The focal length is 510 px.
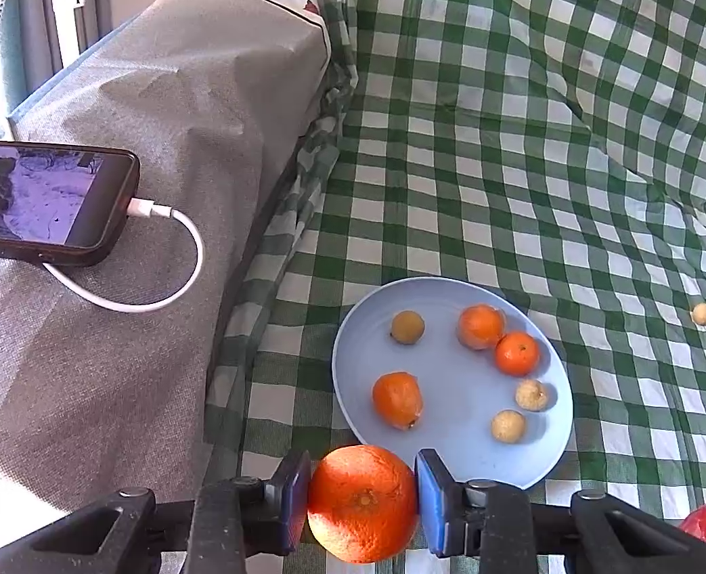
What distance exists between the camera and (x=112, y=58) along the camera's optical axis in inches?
12.81

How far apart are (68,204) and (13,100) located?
63.8 cm

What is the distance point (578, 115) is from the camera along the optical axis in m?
0.587

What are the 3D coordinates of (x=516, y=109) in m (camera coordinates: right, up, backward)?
(0.209, 0.234, -0.602)

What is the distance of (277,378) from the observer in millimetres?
359

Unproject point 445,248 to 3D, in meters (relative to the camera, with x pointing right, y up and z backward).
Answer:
(0.090, 0.039, -0.489)

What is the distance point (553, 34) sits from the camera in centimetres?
56.8

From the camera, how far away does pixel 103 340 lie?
21.5 cm

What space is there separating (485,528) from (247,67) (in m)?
0.378

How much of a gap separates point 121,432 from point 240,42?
32.8 cm

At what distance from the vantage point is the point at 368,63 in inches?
23.99

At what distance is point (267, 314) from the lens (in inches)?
14.84

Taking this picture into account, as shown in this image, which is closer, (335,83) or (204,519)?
(204,519)

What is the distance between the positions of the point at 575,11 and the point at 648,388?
484 millimetres

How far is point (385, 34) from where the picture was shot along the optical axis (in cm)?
59.0

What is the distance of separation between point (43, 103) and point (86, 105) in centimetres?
4.2

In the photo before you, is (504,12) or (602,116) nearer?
(504,12)

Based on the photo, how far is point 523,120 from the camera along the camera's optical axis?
23.73 inches

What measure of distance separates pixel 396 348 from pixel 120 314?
8.79 inches

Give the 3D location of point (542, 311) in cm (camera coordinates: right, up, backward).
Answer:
(18.2, -2.1, -46.0)

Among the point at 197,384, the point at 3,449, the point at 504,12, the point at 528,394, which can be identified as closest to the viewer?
the point at 3,449

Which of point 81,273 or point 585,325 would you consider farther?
point 585,325

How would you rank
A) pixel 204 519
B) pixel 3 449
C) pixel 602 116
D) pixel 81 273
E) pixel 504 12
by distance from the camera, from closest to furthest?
pixel 204 519
pixel 3 449
pixel 81 273
pixel 504 12
pixel 602 116
